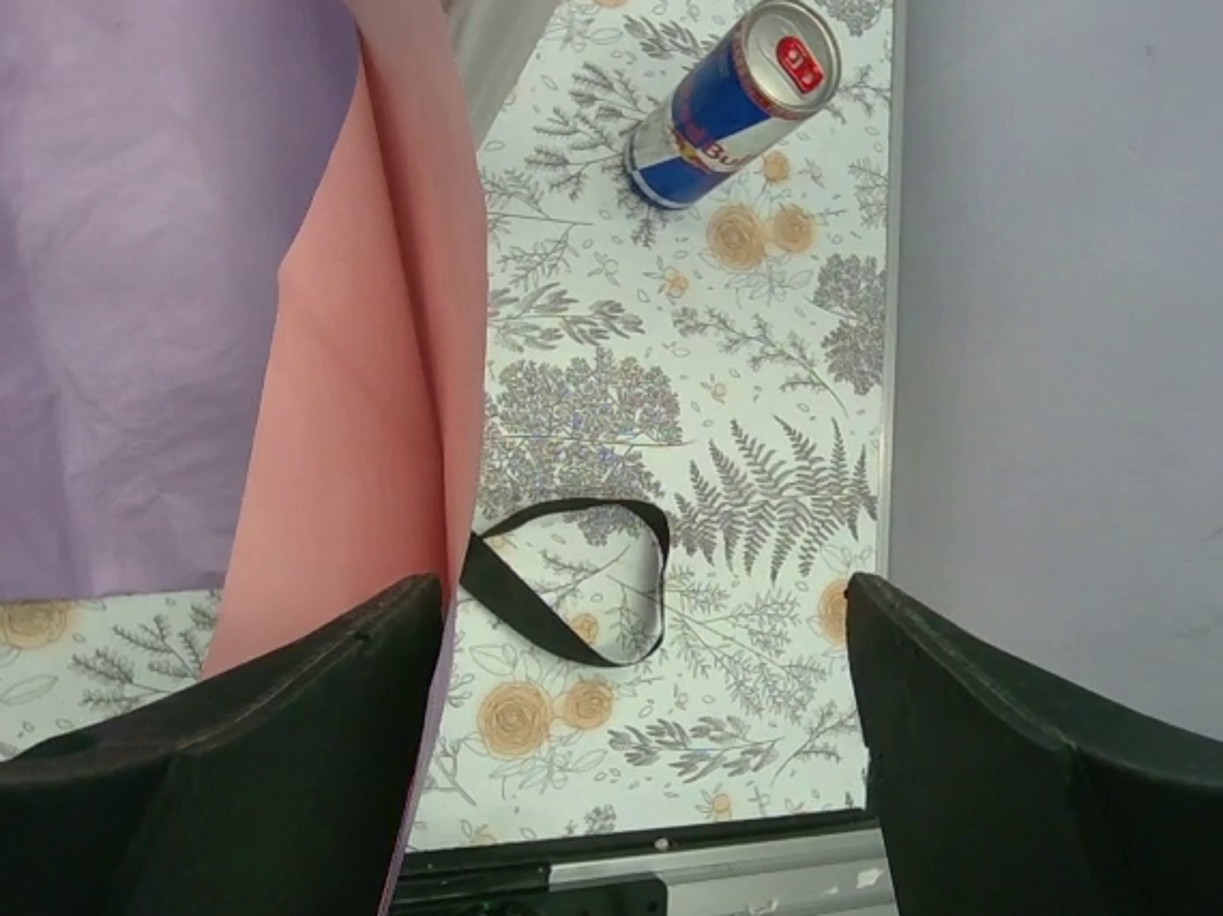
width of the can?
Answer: 48 millimetres
